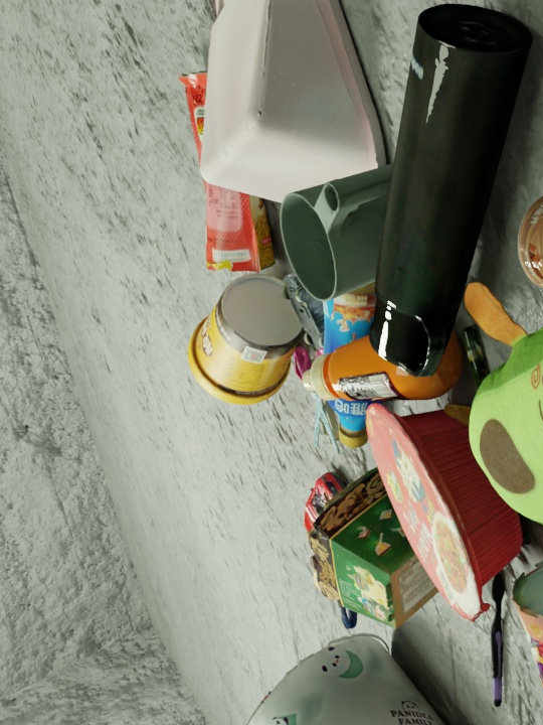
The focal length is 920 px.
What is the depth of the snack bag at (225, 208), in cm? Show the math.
Edge pixels: (205, 71), (234, 271)
Actual size across the view ≈ 21.4 cm
Size in the image = sqrt((234 - 205)^2 + (271 - 71)^2) = 202 px
Distance from the camera = focal length * actual size / size in the image = 920 * 21.4 / 202 = 97.5 cm
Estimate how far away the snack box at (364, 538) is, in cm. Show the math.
Edge pixels: (335, 493), (400, 626)
Actual size across the view ≈ 14.8 cm
Size in the image = sqrt((400 - 335)^2 + (626 - 493)^2) = 148 px
Distance from the camera = focal length * actual size / size in the image = 920 * 14.8 / 148 = 92.0 cm
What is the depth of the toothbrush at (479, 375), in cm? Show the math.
Edge pixels: (467, 326), (533, 540)
Actual size across the view ≈ 17.7 cm
Size in the image = sqrt((533 - 467)^2 + (540 - 326)^2) = 224 px
Distance from the camera = focal length * actual size / size in the image = 920 * 17.7 / 224 = 72.7 cm
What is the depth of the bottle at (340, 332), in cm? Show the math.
Edge pixels: (349, 292), (349, 447)
Actual size across the view ≈ 14.3 cm
Size in the image = 447 - 292 = 155 px
Distance from the camera = focal length * actual size / size in the image = 920 * 14.3 / 155 = 84.9 cm
